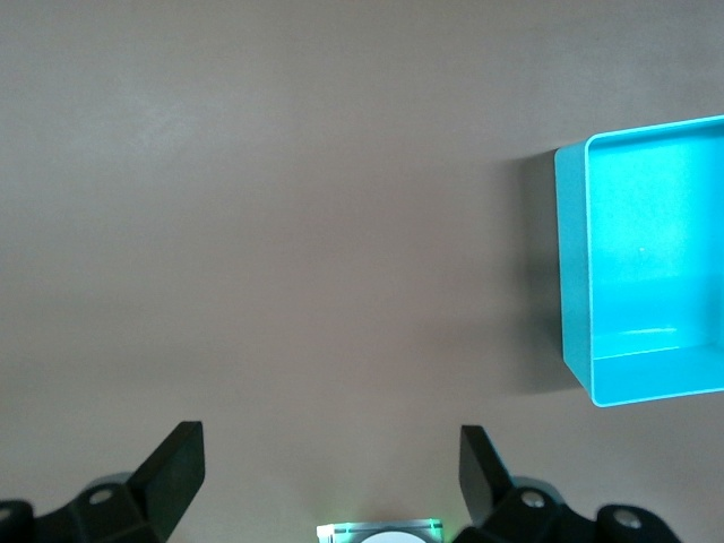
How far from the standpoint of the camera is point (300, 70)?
535 mm

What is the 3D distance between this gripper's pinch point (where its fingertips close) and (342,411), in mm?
496

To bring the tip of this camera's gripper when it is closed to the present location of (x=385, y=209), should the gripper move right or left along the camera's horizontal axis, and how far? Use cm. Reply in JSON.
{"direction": "right", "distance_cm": 3.7}

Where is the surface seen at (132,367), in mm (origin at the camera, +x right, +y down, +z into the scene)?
(-331, 134, 621)

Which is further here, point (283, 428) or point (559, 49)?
point (283, 428)

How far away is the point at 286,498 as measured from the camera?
0.67 meters

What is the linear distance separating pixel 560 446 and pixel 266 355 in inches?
18.02

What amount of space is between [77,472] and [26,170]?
447 millimetres

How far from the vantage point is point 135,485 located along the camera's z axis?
0.11m

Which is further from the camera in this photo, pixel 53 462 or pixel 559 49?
pixel 53 462

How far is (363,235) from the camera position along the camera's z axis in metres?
0.58

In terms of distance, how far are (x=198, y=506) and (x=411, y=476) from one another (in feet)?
1.09

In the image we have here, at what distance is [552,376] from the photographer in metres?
0.63

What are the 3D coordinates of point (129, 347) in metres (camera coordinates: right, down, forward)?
(-0.332, 0.105, 0.614)

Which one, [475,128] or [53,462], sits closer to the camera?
[475,128]

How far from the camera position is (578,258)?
523 millimetres

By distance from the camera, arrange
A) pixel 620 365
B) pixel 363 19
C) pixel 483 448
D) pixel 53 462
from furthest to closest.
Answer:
1. pixel 53 462
2. pixel 620 365
3. pixel 363 19
4. pixel 483 448

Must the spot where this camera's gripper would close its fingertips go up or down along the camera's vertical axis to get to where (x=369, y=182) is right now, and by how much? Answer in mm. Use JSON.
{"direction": "up", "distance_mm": 177}

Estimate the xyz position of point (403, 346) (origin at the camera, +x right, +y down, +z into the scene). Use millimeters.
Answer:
(54, 103, 616)

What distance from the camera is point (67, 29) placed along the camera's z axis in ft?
1.72

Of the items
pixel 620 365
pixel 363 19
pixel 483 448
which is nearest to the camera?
pixel 483 448

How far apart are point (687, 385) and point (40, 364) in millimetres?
870

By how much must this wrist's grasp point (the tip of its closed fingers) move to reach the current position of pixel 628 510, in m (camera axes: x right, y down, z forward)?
(0.070, -0.006, -0.067)

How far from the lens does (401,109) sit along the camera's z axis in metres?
0.55

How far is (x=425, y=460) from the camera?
658mm

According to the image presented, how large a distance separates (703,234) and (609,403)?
10.54 inches

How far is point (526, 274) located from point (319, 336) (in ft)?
0.97
